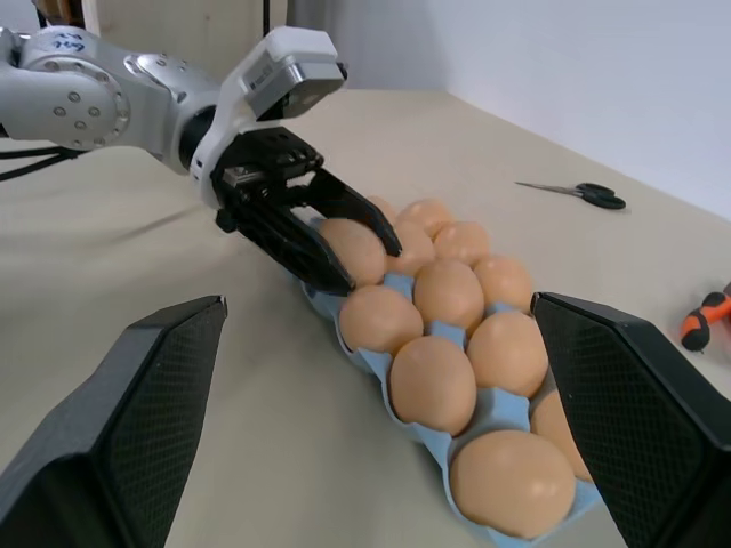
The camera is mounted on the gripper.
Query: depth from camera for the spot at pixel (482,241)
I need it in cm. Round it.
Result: 31 cm
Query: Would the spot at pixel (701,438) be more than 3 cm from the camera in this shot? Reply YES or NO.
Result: YES
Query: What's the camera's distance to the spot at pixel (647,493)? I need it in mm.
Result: 65 mm
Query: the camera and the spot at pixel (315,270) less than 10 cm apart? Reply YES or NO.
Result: NO
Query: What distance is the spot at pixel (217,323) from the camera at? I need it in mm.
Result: 97 mm
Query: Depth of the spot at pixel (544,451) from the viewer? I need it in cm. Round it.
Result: 18 cm
